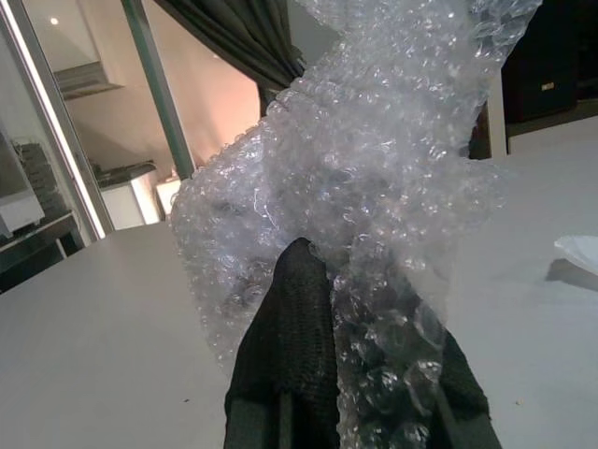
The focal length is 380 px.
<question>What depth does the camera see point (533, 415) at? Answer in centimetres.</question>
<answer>Roughly 17.2 centimetres.</answer>
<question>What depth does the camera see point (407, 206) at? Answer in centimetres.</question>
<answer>Roughly 8.1 centimetres.</answer>
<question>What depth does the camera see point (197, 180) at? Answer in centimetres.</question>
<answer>Roughly 13.5 centimetres.</answer>
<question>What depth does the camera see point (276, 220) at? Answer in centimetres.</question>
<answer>Roughly 11.3 centimetres.</answer>
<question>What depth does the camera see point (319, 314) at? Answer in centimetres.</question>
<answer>Roughly 6.9 centimetres.</answer>
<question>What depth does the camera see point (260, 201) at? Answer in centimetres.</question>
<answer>Roughly 11.9 centimetres.</answer>
